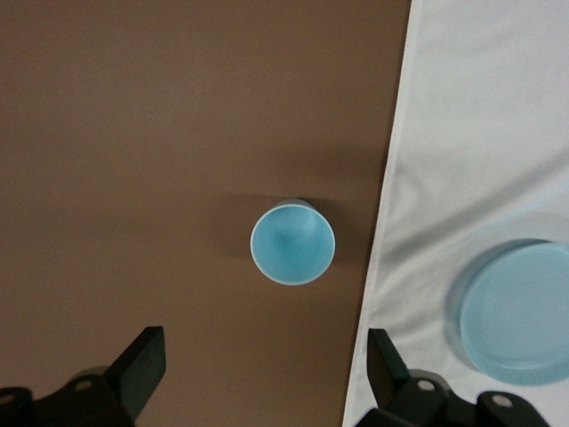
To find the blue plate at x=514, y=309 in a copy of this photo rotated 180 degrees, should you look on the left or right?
left
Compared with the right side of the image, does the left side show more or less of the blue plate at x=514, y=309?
less
